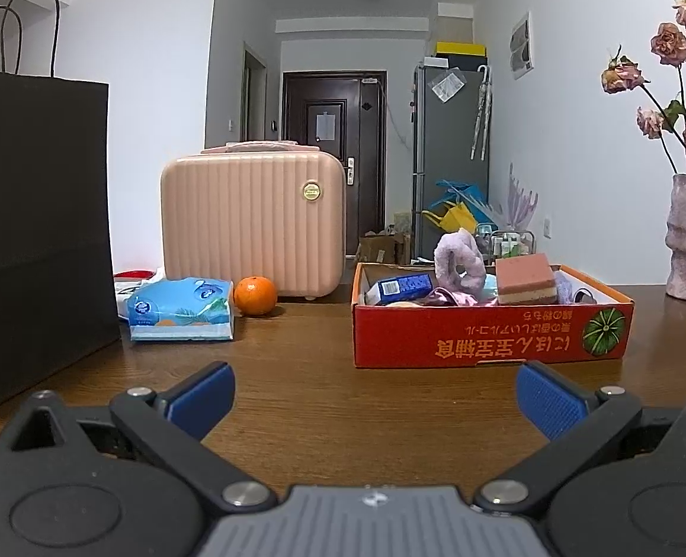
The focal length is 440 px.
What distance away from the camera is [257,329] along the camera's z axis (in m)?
0.577

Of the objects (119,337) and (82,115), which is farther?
(119,337)

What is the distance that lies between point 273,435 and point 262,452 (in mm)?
25

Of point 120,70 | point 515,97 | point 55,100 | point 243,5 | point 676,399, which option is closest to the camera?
point 676,399

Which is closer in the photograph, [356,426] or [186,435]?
[186,435]

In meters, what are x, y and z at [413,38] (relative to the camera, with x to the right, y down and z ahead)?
(0.736, -2.636, 4.321)

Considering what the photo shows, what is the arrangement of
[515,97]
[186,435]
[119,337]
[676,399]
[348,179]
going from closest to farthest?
[186,435]
[676,399]
[119,337]
[515,97]
[348,179]

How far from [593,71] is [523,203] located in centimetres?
102.2

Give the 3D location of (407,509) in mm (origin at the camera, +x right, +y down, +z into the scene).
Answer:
(9, 33, 57)

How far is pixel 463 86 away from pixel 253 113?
2.059 m

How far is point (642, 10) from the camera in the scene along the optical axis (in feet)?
3.124

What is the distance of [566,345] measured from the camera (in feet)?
1.449

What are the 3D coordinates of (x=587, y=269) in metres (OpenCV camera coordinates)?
(0.950, -0.026, 1.546)

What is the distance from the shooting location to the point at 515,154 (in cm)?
242.4

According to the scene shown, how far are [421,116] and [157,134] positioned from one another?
186.4 cm

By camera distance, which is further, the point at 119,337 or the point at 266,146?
the point at 266,146

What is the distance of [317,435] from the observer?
1.114ft

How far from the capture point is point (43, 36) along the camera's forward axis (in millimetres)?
2568

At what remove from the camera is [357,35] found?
4322 mm

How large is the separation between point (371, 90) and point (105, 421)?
16.381 ft

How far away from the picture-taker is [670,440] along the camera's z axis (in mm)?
64

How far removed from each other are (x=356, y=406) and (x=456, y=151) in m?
2.979

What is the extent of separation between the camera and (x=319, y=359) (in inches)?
19.26
